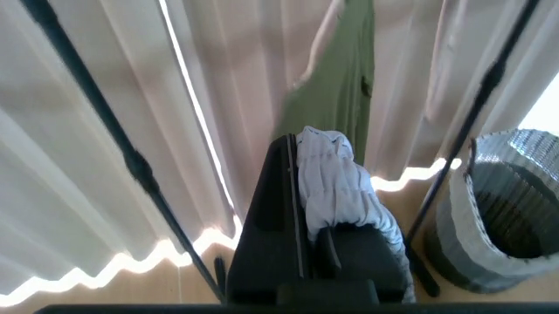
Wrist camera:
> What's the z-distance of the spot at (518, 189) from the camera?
96.8 centimeters
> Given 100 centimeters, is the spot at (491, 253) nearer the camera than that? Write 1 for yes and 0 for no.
1
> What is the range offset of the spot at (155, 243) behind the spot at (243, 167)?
21.0 centimeters
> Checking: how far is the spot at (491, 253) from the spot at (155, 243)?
113.2 centimeters
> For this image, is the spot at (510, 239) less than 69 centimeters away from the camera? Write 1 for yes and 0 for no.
0
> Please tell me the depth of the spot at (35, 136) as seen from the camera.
69.2 centimeters
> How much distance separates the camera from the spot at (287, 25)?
66.9 centimeters
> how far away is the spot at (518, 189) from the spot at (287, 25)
96.8 centimeters
